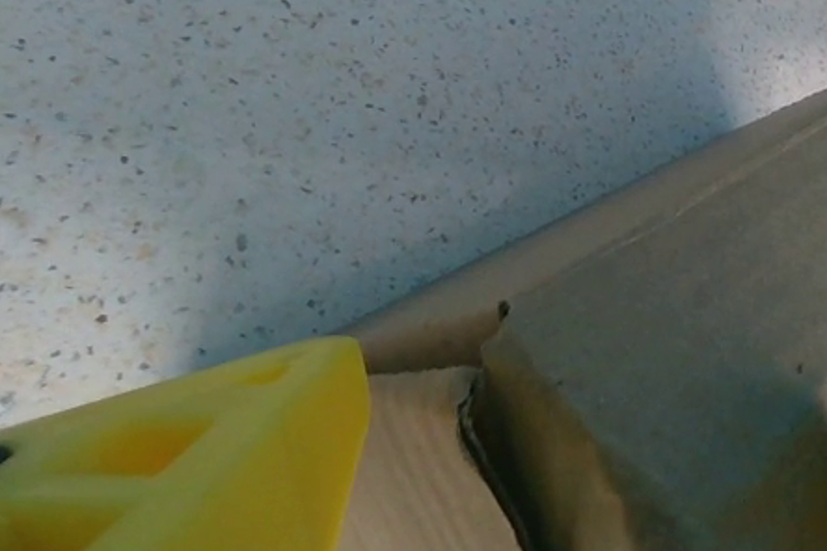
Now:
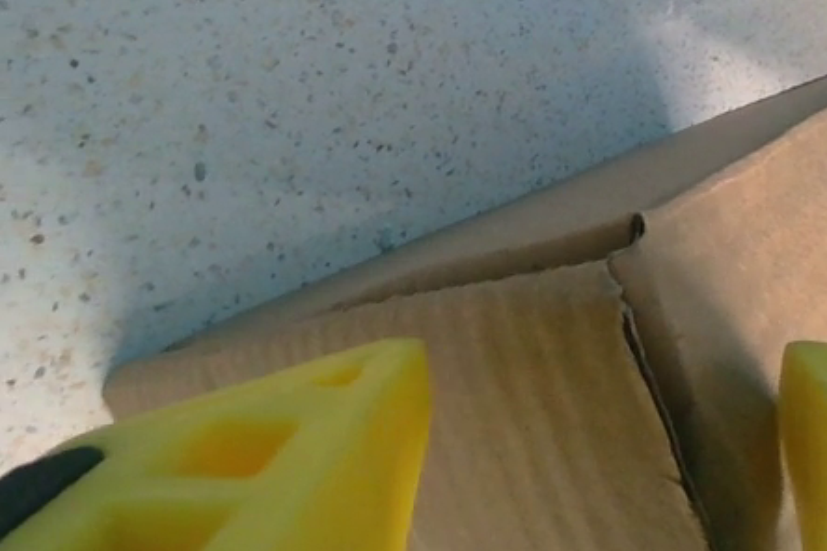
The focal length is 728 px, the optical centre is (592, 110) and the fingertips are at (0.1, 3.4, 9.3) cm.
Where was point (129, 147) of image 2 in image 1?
[177, 228]
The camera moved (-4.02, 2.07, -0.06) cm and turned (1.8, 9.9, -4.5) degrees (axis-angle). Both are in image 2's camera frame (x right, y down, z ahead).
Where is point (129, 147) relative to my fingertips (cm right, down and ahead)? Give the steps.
Same point in image 1: (177, 228)
Lens distortion: small
Without the rotation = (177, 228) rotated by (-1.8, -9.9, 4.5) degrees = (-23, 226)
Shift in x = -23 − 129 = -152 px
Pixels from centre = -23 − 592 = -615 px
Depth = (focal length × move right − pixels from centre × move ahead) ÷ shift = (728 × (-4.02) − (-615) × (-0.06)) ÷ (-152) = (-2926.56 − 36.9) ÷ (-152) = -2963.46 ÷ (-152) = 19.5 cm
Right of the camera ≈ -12.6 cm
Down from the camera ≈ 1.0 cm
Offset = (right, down, depth) − fingertips = (-12.6, 1.0, 19.5) − (0.1, 3.4, 9.3) = (-12.7, -2.4, 10.2) cm
Would closing now pinch that exact spot? no
